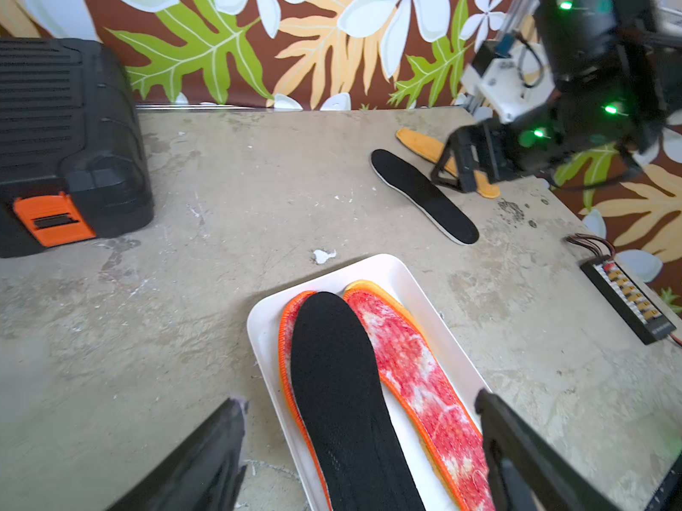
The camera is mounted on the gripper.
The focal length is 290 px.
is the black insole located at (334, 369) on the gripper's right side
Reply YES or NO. NO
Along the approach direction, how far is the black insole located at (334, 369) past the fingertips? Estimated 126 millimeters.
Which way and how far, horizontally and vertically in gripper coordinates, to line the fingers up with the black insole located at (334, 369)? Move 30 millimeters left and 122 millimeters down.
